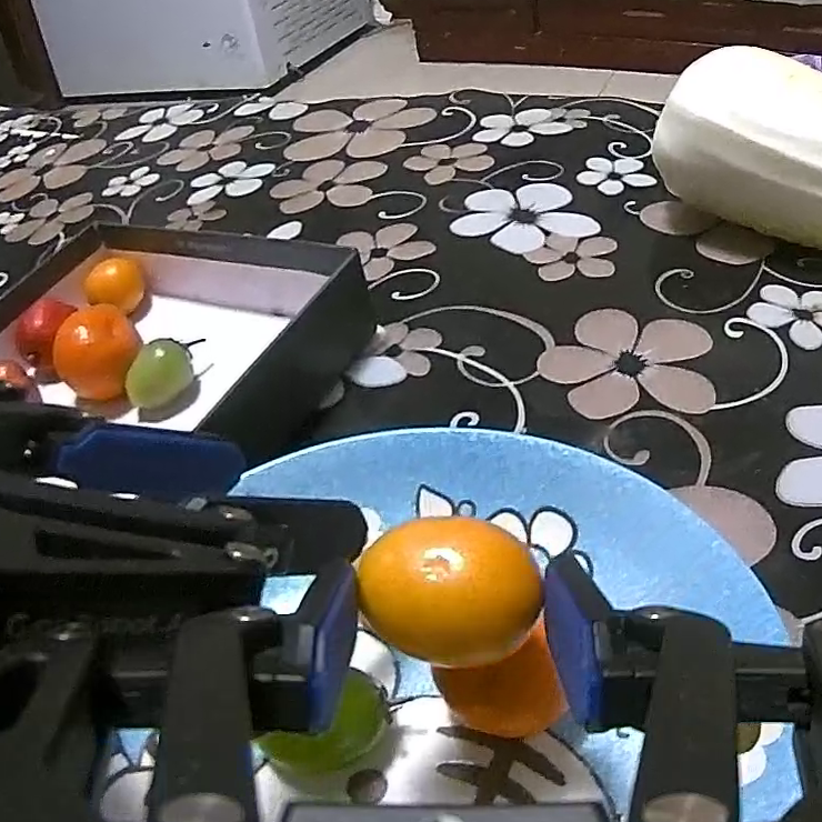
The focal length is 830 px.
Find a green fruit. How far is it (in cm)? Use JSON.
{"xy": [163, 373], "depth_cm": 32.7}
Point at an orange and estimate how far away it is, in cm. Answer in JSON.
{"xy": [447, 589], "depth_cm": 14.1}
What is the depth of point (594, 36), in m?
1.700
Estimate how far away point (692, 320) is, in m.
0.340
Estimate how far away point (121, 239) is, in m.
0.404
